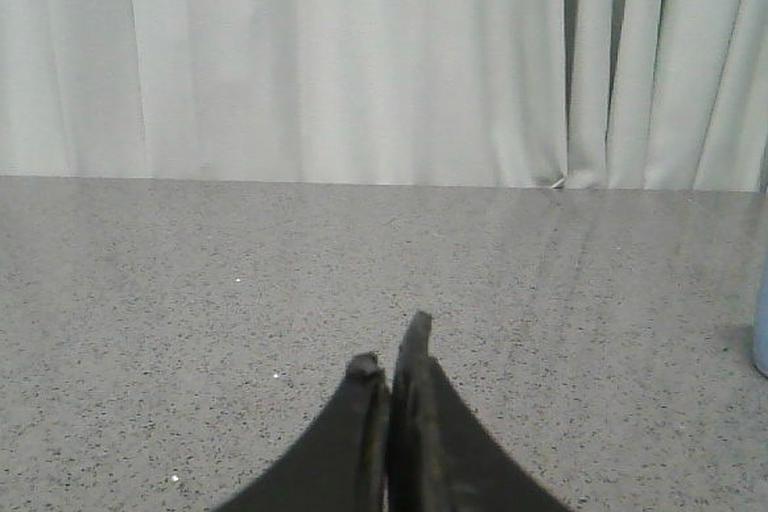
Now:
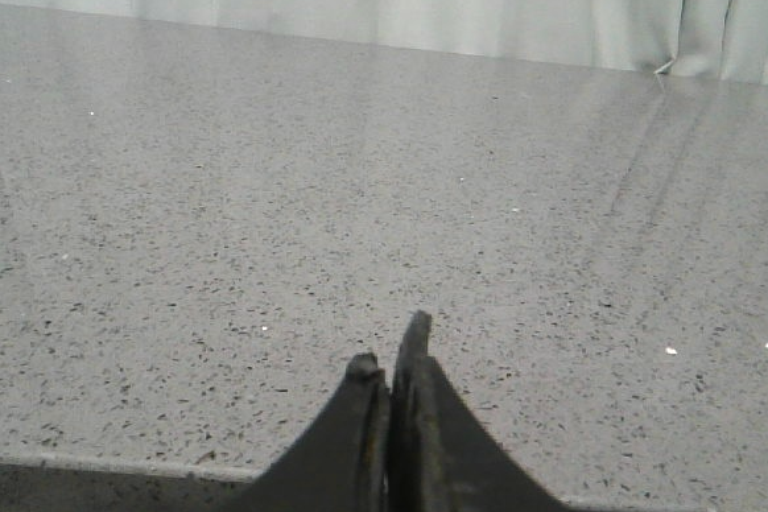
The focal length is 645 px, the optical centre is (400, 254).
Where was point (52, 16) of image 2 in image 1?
out of view
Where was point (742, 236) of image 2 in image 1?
[610, 390]
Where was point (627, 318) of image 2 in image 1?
hidden
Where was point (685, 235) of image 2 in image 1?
[563, 395]
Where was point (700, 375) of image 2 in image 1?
out of view
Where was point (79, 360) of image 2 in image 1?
out of view
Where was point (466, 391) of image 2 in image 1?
out of view
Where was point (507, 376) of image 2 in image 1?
out of view
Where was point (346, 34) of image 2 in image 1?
[274, 177]
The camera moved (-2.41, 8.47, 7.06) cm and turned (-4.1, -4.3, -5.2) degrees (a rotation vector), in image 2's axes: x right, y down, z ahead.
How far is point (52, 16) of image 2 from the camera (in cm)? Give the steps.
Same point in image 1: out of view, so can't triangulate
Depth by eye ≈ 70.5 cm
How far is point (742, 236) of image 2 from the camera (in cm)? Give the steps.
Same point in image 1: (610, 390)
Lens distortion: small
With the camera's turn undone = (610, 390) rotated by (4.1, 4.3, 5.2) degrees = (650, 366)
Parallax in y = 366 - 236 = 130 px
Pixels from centre = 366 - 254 = 112 px
Depth = (focal length · move down - pixels from centre · move ahead) / parallax = (645 · 8.47 - 112 · 7.06) / 130 = (5463.15 - 790.72) / 130 = 4672.43 / 130 = 35.9 cm
